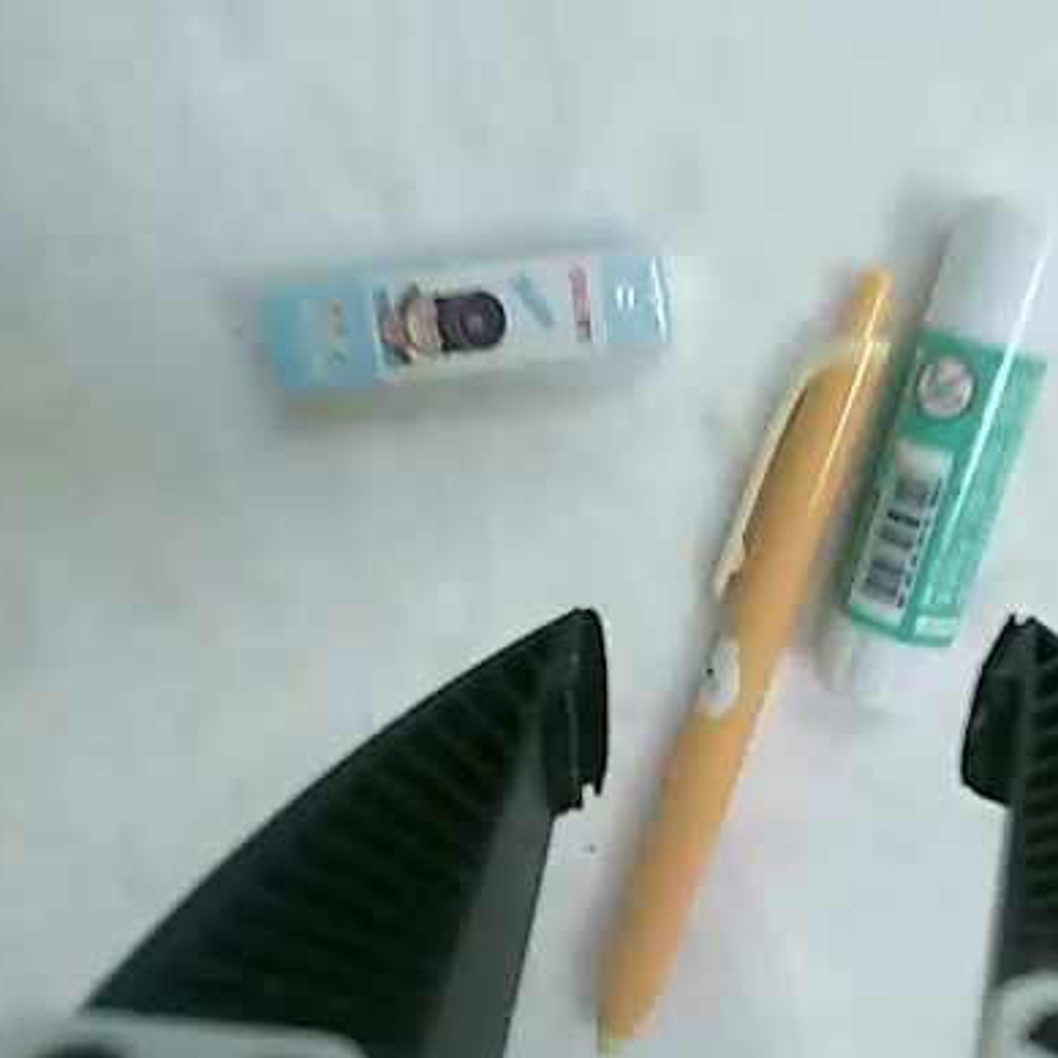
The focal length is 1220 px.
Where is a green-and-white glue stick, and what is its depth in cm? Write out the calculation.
Pixel: (969, 387)
Endpoints: (865, 700), (1027, 213)
Size in the image = sqrt((1027 - 865)**2 + (700 - 213)**2) = 513 px
Actual size ~ 8.7 cm
Depth = focal length * actual size / size in the image = 1220 * 8.7 / 513 = 20.7 cm
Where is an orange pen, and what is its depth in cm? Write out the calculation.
Pixel: (800, 474)
Endpoints: (601, 1022), (872, 272)
Size in the image = sqrt((872 - 601)**2 + (1022 - 272)**2) = 797 px
Actual size ~ 14.5 cm
Depth = focal length * actual size / size in the image = 1220 * 14.5 / 797 = 22.2 cm
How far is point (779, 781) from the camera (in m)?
0.221
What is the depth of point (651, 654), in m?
0.216
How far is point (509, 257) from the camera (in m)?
0.206
